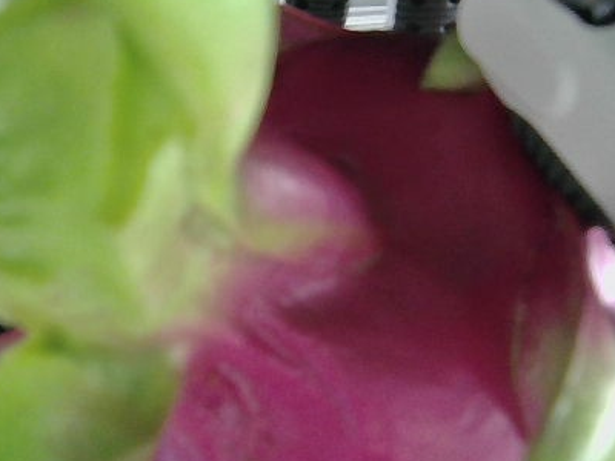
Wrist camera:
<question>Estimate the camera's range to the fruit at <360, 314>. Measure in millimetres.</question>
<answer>101 mm</answer>
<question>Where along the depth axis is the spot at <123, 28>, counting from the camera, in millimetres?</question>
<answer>73 mm</answer>
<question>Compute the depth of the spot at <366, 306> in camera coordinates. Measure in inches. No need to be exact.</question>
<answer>4 in</answer>
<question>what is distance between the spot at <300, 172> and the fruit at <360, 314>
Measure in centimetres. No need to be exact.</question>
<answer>2 cm</answer>
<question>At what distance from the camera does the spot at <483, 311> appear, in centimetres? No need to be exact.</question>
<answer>10 cm</answer>
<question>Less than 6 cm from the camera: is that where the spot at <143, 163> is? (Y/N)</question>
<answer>N</answer>
